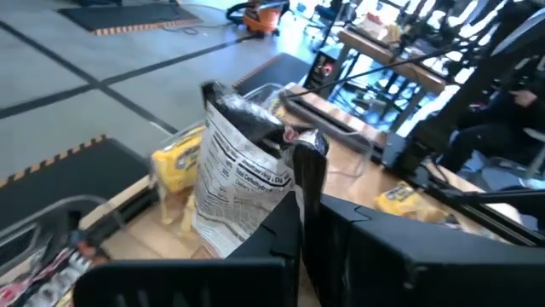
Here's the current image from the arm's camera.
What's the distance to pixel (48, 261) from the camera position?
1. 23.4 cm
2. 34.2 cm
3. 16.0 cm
1.
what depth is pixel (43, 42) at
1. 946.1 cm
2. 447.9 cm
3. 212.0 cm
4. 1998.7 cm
3.
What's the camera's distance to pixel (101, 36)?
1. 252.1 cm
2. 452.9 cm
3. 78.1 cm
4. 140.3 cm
1.
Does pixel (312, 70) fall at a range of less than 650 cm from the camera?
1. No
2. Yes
2.
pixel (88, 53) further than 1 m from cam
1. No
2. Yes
2.
